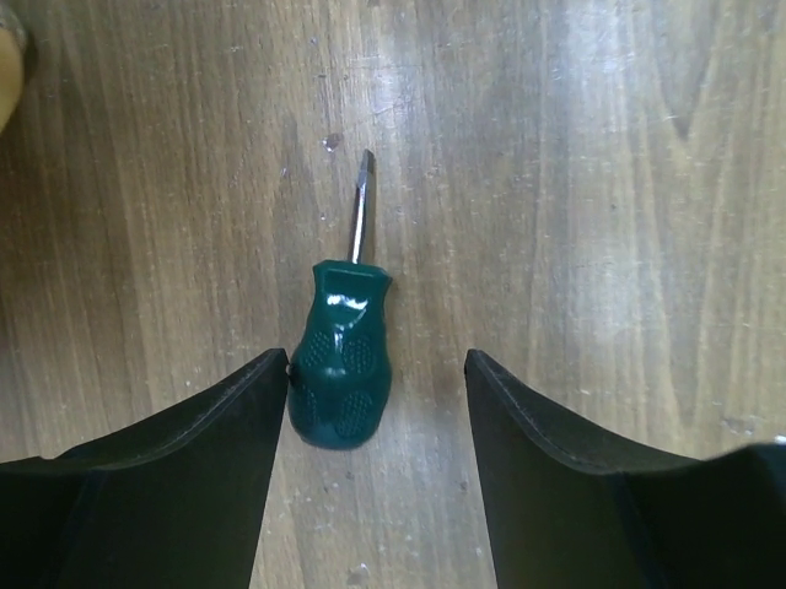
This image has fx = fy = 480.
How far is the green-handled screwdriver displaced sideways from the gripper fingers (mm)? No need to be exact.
left 11 millimeters
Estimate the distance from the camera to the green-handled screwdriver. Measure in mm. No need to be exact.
146 millimeters
